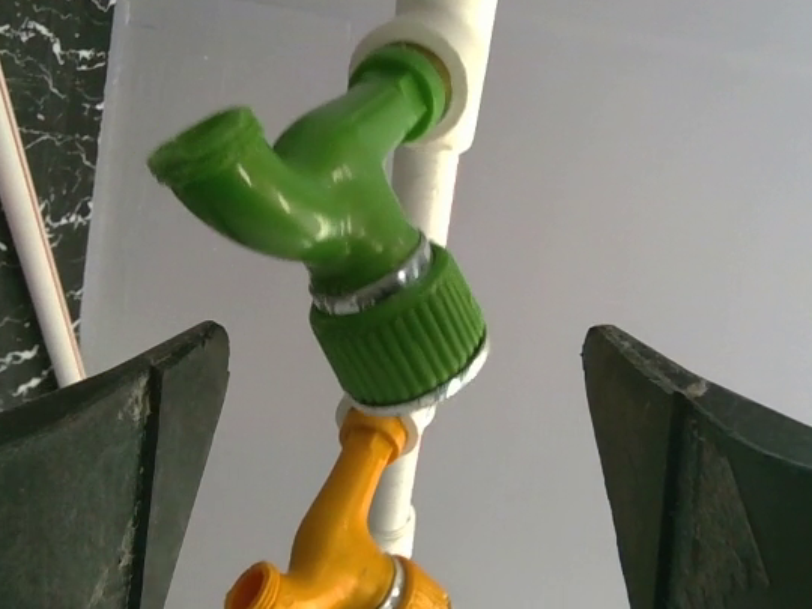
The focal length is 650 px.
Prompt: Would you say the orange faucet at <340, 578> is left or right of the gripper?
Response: left

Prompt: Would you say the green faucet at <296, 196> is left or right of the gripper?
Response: left

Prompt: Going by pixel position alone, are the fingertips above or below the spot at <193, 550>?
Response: above

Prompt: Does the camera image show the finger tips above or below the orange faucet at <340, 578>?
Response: above

